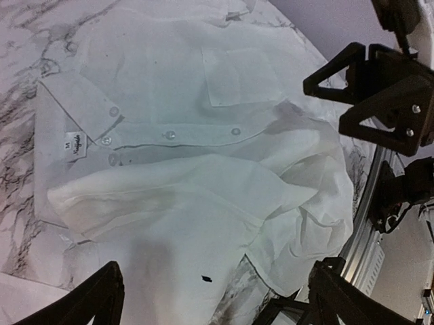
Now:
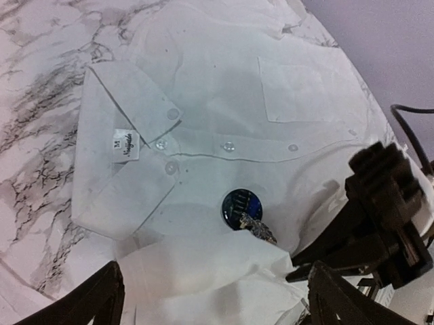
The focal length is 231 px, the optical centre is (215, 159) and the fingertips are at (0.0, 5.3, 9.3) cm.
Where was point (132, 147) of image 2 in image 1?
[80, 147]
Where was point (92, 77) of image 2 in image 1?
[43, 90]
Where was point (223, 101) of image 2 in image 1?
[165, 93]
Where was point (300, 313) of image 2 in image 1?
[264, 296]
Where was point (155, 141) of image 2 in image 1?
[100, 138]
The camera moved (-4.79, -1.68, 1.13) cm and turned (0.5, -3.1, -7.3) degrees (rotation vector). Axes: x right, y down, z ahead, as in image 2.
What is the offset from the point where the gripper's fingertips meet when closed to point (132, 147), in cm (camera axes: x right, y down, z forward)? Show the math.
In image 1: (80, 147)
Lens distortion: too large to triangulate
Depth by eye ≈ 20.5 cm
Right of the camera ≈ -7.6 cm
Down from the camera ≈ -1.0 cm
Offset = (right, down, depth) - fingertips = (-7.6, -1.0, 20.5) - (0.0, 5.3, 9.3) = (-7.6, -6.3, 11.2) cm
Between the fingers? no
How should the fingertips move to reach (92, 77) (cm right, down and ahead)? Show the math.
In image 1: (43, 90)
Lens distortion: too large to triangulate
Depth by eye ≈ 20.9 cm
Right of the camera ≈ -12.8 cm
Down from the camera ≈ -8.6 cm
Offset = (right, down, depth) - fingertips = (-12.8, -8.6, 20.9) - (0.0, 5.3, 9.3) = (-12.8, -13.9, 11.6) cm
Between the fingers? no
